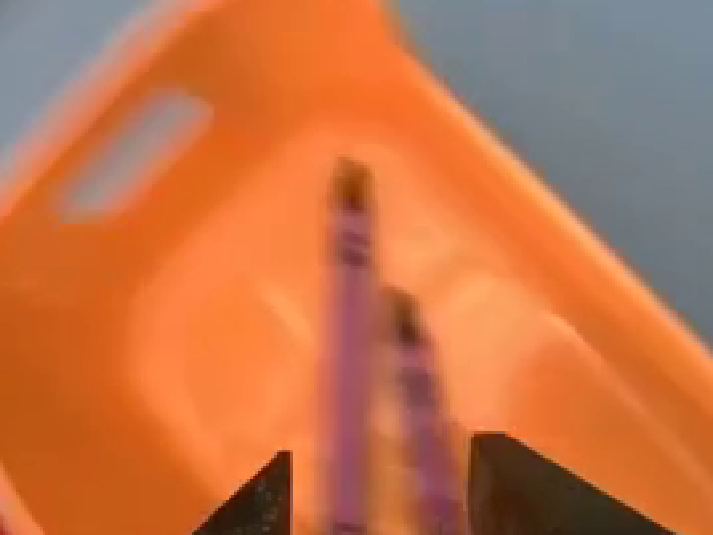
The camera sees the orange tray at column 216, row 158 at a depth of 7.2 inches.
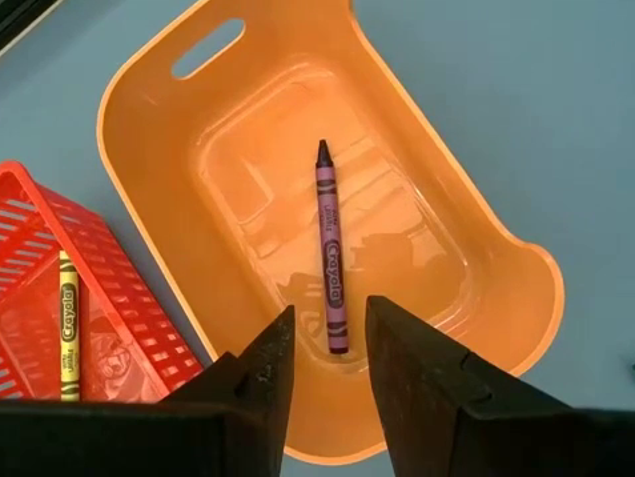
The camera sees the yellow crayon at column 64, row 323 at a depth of 8.2 inches.
